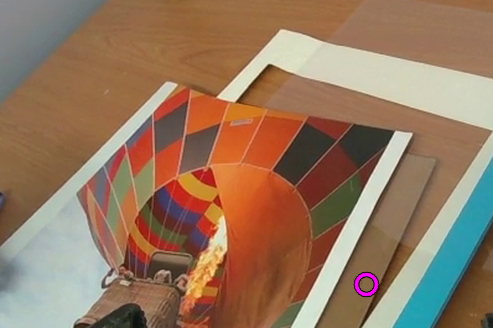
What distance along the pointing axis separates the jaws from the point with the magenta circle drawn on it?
0.186 m
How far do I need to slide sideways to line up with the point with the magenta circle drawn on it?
right: 0.036 m
